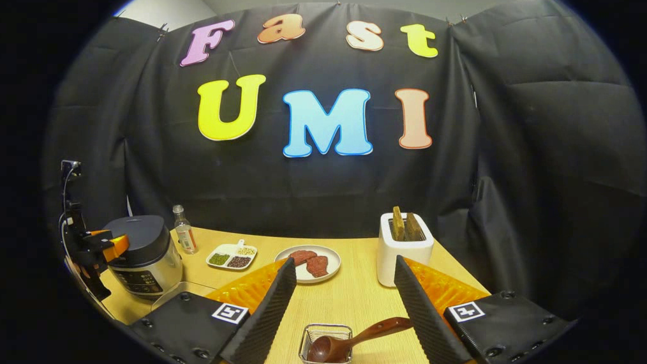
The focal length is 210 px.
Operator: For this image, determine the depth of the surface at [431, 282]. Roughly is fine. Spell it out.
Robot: Ninety-five millimetres.
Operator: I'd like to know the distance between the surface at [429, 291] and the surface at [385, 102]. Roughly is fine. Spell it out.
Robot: Eight hundred sixty millimetres.
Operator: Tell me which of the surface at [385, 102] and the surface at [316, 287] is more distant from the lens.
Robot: The surface at [385, 102].
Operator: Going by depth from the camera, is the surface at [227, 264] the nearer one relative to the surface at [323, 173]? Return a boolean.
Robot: True
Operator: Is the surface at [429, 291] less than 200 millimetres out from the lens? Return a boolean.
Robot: True
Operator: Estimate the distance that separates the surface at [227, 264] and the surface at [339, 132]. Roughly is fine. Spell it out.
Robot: Six hundred eighty-eight millimetres.
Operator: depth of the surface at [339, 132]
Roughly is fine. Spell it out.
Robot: Eight hundred one millimetres.
